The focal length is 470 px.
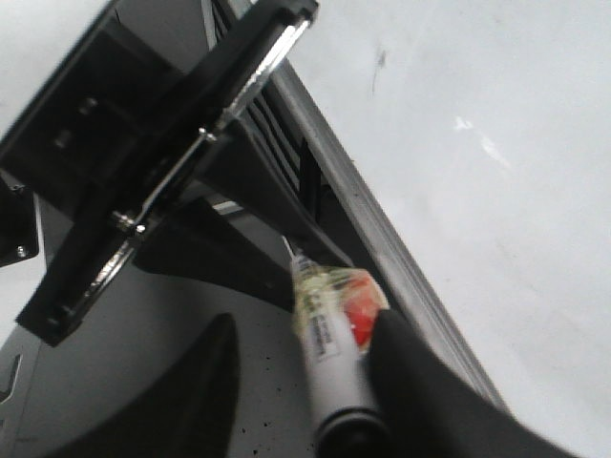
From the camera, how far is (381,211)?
28.0cm

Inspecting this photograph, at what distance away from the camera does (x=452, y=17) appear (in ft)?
0.877

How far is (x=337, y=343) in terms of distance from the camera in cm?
10.9

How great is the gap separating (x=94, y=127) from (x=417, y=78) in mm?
194

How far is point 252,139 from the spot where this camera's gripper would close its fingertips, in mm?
72

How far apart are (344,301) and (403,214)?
0.483 ft

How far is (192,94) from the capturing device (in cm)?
14.5

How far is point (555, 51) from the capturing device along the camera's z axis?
0.737 ft

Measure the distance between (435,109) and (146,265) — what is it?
0.591ft

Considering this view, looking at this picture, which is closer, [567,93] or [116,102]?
[116,102]

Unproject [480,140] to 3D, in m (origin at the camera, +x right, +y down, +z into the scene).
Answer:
(0.089, -0.041, 0.243)

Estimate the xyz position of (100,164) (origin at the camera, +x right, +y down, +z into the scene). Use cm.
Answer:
(-6.6, -1.7, 15.0)

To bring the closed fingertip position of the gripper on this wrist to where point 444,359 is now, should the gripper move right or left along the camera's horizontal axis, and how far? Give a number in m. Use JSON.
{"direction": "right", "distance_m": 0.065}

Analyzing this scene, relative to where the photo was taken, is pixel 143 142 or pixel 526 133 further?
pixel 526 133

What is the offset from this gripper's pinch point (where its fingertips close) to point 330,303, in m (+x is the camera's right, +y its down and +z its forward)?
(0.005, -0.008, 0.011)

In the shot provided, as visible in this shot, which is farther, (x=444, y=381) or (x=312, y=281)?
(x=312, y=281)

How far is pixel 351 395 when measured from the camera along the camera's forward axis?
9.2cm

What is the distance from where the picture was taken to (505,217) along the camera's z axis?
22.8 cm

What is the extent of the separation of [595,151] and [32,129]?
0.713 feet

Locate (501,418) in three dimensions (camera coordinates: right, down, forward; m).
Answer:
(0.029, 0.030, 0.072)

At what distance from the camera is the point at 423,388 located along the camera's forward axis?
79 mm

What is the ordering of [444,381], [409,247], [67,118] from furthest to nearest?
[409,247], [67,118], [444,381]

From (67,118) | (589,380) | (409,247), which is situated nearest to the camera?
(67,118)

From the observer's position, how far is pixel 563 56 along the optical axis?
8.72 inches

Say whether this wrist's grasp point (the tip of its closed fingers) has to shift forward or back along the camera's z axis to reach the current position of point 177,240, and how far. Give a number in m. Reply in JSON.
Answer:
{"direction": "forward", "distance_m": 0.043}

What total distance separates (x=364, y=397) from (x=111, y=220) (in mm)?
102

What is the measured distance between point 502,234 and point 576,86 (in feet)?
0.245
